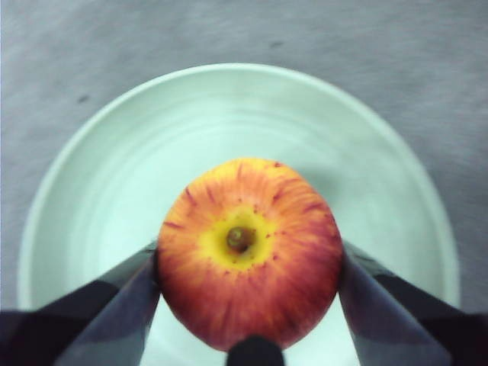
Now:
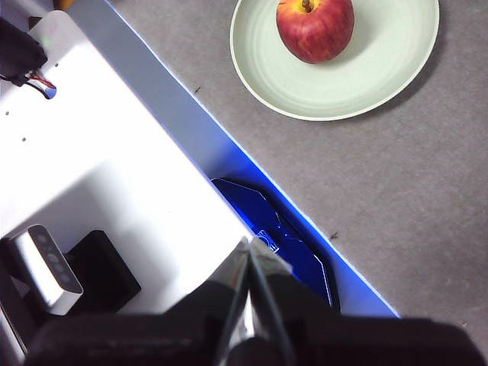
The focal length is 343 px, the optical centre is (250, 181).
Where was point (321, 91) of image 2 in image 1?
out of view
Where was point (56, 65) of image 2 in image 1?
out of view
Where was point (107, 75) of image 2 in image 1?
out of view
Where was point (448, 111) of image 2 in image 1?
out of view
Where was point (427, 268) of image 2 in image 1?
out of view
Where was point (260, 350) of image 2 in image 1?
on the gripper
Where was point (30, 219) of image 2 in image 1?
out of view
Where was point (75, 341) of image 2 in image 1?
on the gripper
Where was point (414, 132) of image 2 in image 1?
out of view
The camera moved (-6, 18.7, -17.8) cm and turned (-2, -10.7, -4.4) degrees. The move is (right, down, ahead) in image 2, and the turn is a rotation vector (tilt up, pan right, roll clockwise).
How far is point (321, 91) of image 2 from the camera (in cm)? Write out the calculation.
Match in image 1: out of view, so can't triangulate
Estimated depth ≈ 35.4 cm
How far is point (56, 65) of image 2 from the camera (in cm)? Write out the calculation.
Match in image 1: out of view, so can't triangulate
Estimated depth ≈ 44.8 cm
